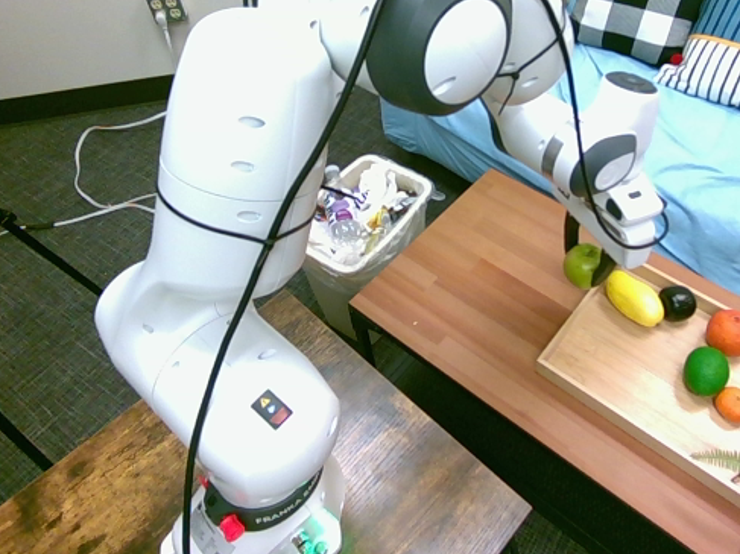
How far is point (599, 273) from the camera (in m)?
0.917
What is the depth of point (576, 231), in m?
0.956
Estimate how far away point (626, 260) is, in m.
0.827
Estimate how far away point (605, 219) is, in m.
0.860
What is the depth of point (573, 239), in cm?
96.5
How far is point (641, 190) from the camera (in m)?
0.815
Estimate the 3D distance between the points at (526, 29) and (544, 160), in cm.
28.3
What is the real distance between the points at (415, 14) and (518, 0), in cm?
13.6
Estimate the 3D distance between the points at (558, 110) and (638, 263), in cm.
25.1
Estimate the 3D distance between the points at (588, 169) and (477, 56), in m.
0.373
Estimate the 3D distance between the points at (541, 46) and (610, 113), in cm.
25.7
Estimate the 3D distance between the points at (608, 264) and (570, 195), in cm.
12.0
